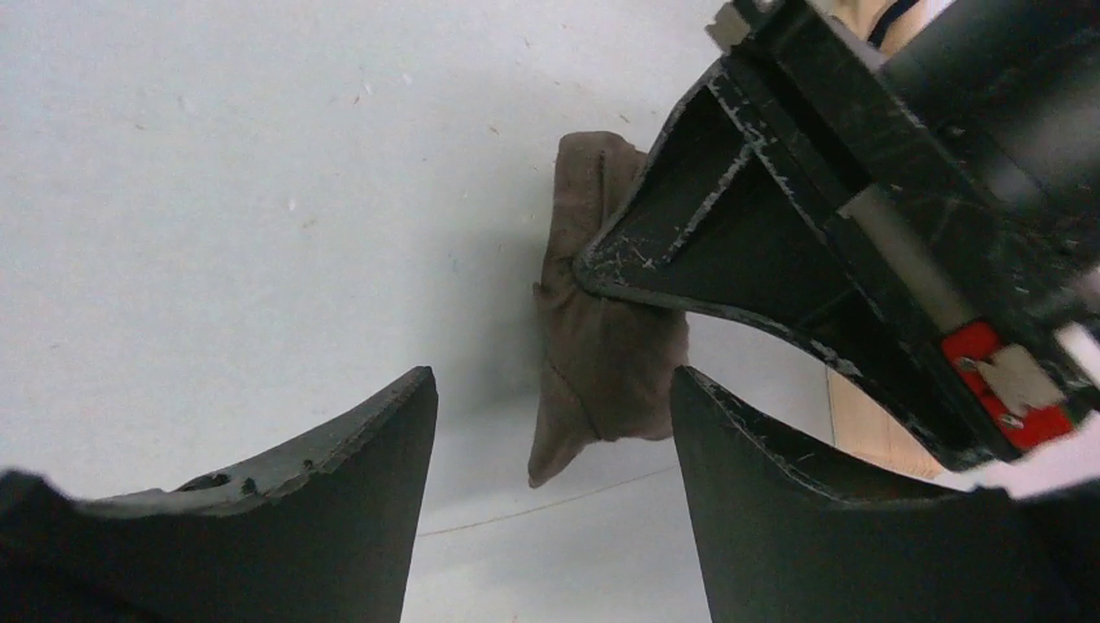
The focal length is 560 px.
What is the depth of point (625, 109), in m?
0.23
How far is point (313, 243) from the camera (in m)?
0.16
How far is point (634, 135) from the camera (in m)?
0.23
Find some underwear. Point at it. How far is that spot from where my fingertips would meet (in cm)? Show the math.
Where the fingertips would meet: at (552, 378), depth: about 14.9 cm
Underwear: at (603, 343), depth: about 17.2 cm
Ahead = object depth - fingertip depth = 17.2 - 14.9 = 2.3 cm
Right of the fingertips: about 1.6 cm
Down from the fingertips: about -0.8 cm
Straight-line distance = sqrt(ahead^2 + right^2 + down^2) = sqrt(2.3^2 + 1.6^2 + (-0.8)^2) = 2.9 cm
